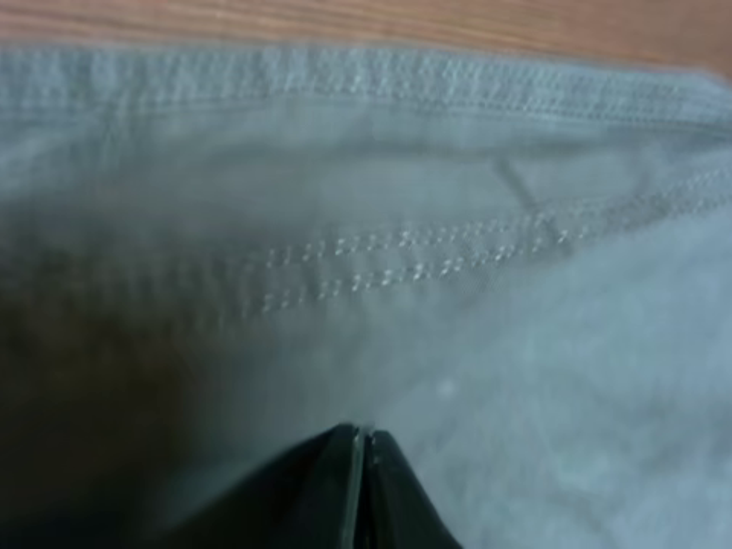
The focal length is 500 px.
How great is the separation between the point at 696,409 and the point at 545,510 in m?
0.065

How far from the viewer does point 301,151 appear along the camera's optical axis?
11.3 cm

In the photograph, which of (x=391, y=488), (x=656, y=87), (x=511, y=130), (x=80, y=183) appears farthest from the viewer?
(x=656, y=87)

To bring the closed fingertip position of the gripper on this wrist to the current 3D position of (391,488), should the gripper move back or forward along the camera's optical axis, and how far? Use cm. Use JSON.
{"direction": "back", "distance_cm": 2.7}

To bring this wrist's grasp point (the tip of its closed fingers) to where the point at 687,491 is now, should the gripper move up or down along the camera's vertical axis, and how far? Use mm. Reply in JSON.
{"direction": "down", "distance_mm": 29}

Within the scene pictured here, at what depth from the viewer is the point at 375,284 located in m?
0.115

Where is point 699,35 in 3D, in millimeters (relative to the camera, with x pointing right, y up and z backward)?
(126, 90, -186)

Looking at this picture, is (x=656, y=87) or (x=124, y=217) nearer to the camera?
(x=124, y=217)

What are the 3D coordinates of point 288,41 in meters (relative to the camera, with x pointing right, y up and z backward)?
(-0.018, 0.055, -0.116)

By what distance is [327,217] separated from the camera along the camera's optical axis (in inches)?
4.44

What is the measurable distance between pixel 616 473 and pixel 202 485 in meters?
0.108

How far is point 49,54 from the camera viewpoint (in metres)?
0.095

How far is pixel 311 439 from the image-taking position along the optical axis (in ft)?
0.337

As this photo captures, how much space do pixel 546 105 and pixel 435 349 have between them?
0.082m

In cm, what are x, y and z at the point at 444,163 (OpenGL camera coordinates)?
(2.0, 2.9, -12.9)

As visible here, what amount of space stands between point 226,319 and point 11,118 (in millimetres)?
54

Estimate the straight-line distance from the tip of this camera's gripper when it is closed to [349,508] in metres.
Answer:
0.027

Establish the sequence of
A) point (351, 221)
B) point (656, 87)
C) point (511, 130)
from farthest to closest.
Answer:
point (656, 87) → point (511, 130) → point (351, 221)

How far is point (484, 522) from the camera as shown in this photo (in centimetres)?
11.5

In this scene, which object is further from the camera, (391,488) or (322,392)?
(322,392)

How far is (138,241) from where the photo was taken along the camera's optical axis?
0.096 m

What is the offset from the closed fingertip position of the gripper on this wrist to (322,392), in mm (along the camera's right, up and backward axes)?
(-8, 9, -10)

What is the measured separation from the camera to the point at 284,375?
0.103 metres

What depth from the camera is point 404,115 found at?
4.97 inches

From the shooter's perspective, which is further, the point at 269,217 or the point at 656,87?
the point at 656,87

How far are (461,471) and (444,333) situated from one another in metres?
0.032
